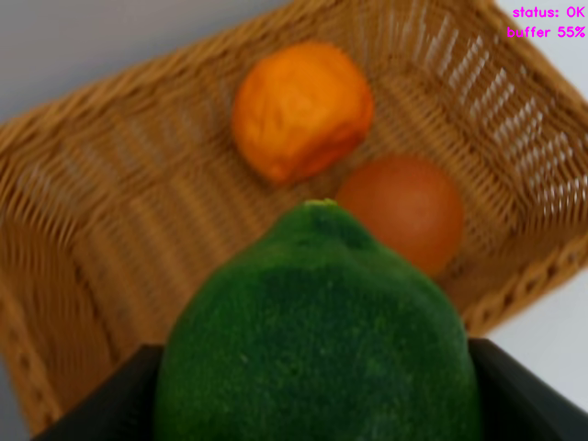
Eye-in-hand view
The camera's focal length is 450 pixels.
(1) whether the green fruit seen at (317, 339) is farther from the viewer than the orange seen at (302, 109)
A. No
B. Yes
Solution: A. No
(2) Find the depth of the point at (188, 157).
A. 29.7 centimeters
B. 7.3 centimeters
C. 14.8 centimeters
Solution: A. 29.7 centimeters
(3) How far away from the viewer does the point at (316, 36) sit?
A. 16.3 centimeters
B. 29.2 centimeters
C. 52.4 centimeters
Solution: B. 29.2 centimeters
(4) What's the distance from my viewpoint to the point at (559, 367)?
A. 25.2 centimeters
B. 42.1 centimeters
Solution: A. 25.2 centimeters
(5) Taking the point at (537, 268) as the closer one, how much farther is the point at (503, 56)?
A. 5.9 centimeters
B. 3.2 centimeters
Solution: A. 5.9 centimeters
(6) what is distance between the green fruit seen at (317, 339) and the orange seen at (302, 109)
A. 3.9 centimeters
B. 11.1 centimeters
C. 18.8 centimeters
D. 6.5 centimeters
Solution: C. 18.8 centimeters
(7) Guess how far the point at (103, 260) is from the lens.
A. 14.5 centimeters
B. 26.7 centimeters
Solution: B. 26.7 centimeters
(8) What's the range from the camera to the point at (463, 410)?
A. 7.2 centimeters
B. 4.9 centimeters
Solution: A. 7.2 centimeters
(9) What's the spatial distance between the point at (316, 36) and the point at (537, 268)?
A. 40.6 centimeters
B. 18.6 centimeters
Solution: B. 18.6 centimeters
